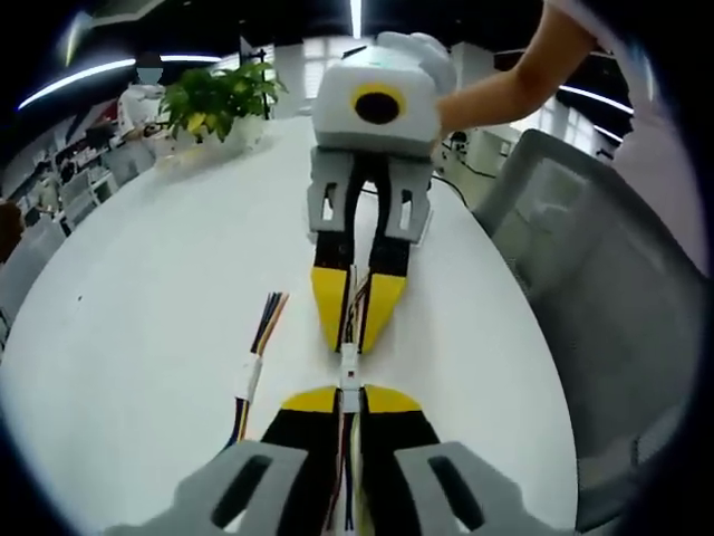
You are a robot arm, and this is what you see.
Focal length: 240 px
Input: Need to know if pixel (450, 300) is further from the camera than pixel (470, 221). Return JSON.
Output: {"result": false}
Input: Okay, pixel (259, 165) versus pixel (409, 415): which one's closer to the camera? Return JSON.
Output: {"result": "pixel (409, 415)"}
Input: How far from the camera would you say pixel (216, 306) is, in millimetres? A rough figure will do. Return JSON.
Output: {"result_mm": 179}
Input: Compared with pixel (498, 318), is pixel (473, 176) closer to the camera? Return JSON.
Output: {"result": false}
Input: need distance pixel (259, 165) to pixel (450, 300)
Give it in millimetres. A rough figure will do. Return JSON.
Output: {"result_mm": 496}
